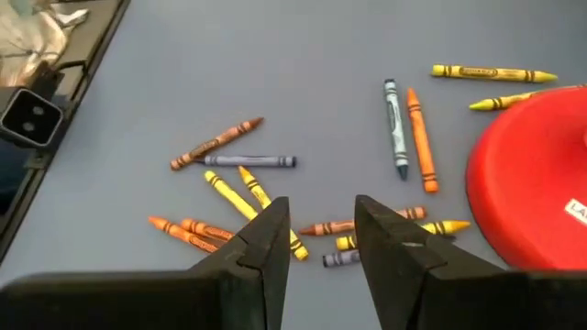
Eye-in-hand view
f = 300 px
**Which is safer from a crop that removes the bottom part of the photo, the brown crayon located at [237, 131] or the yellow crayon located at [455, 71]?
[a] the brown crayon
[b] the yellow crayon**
b

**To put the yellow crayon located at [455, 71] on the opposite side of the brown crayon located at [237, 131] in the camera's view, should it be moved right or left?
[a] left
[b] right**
a

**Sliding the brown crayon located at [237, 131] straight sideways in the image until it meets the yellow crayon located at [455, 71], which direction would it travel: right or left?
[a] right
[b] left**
a

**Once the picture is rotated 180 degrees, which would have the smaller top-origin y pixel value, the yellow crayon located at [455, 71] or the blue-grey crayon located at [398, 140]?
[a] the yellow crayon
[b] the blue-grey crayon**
b

